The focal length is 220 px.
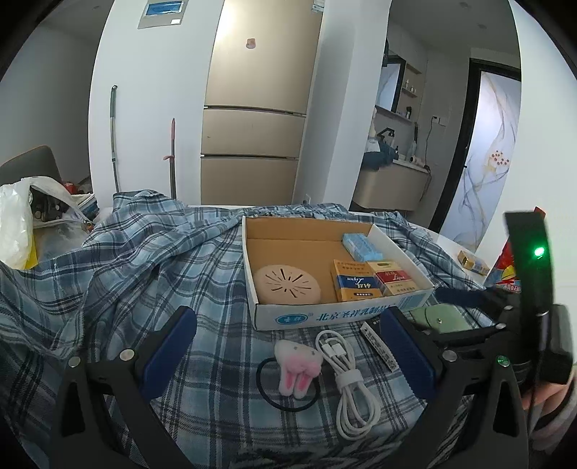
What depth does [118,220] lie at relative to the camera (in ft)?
0.894

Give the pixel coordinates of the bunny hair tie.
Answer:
(296, 363)

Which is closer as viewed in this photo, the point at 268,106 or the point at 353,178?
the point at 268,106

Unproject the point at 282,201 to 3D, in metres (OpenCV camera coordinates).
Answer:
(-0.033, -0.240, 1.255)

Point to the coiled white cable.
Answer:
[348, 382]

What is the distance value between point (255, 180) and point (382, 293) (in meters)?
0.996

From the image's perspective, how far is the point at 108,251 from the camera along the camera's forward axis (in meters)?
0.225

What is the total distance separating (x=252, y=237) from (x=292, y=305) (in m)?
0.180

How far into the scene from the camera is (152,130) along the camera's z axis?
3.798 feet

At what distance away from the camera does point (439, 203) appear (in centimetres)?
172.3

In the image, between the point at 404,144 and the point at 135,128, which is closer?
the point at 135,128

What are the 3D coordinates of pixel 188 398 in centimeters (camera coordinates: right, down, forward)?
(-8.0, 12.3, 13.1)

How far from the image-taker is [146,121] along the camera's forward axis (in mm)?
1101

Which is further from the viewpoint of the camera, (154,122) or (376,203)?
(376,203)

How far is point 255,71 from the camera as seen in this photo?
31.86 inches

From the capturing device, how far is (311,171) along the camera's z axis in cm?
154.9

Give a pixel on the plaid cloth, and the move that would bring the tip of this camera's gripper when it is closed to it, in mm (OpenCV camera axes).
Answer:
[119,260], offset (-224, -12, 100)

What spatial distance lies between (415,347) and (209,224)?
35.1 centimetres

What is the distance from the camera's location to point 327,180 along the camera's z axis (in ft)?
4.504

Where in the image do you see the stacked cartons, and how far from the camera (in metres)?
(373, 279), 0.277 metres

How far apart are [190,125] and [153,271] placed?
1406 millimetres
